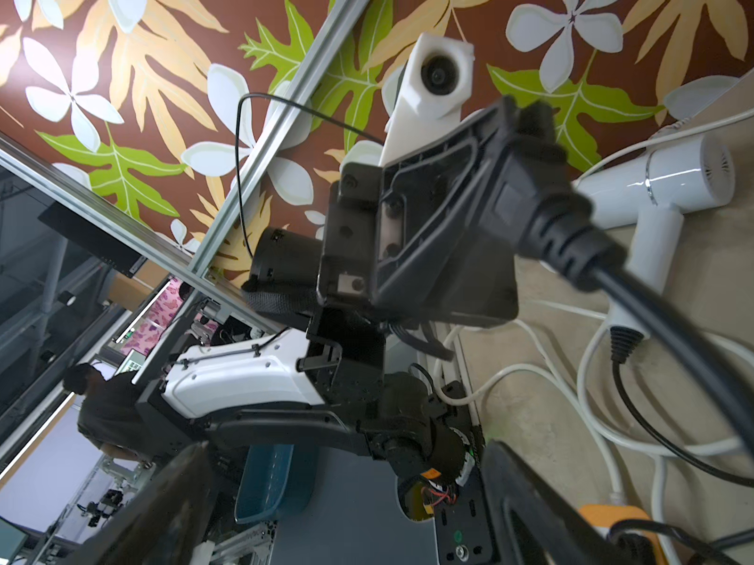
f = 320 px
- the plug at (524, 205) offset from fingertips along pointing direction: 1.5 centimeters.
- gripper-frame in-plane fingertip move to the plug at (524, 205): Right: 4.4 centimeters and up: 6.9 centimeters.
